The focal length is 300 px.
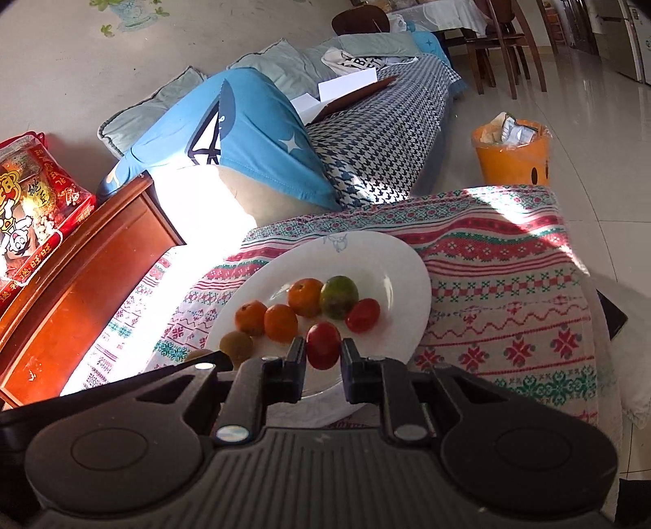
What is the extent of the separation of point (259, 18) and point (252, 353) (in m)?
1.682

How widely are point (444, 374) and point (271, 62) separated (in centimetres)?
127.1

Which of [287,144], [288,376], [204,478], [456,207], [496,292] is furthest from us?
[287,144]

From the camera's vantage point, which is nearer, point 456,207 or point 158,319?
point 456,207

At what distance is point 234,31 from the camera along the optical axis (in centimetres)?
103.0

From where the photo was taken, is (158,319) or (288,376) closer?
(288,376)

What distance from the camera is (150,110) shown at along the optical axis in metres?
0.670

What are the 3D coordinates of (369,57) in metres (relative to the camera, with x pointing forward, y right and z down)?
(1.310, 0.259, -1.153)

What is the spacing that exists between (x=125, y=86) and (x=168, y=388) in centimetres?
109.3

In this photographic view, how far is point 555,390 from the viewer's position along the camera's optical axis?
0.374 ft

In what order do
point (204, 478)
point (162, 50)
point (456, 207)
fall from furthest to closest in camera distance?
point (162, 50)
point (456, 207)
point (204, 478)

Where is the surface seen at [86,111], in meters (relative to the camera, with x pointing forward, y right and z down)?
(0.618, -0.719, -0.498)

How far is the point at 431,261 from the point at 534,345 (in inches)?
4.21

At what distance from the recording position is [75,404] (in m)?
0.068

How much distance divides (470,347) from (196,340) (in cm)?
26.2

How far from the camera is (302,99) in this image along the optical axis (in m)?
1.008

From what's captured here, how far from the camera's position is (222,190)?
416mm

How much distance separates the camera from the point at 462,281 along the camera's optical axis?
0.681ft

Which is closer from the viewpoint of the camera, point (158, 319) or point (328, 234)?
point (328, 234)

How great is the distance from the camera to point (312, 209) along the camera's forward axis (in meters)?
0.390

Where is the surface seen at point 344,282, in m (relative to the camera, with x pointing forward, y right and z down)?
(0.223, 0.017, 0.006)

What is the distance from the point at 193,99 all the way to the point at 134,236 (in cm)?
27.0

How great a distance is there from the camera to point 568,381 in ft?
0.366
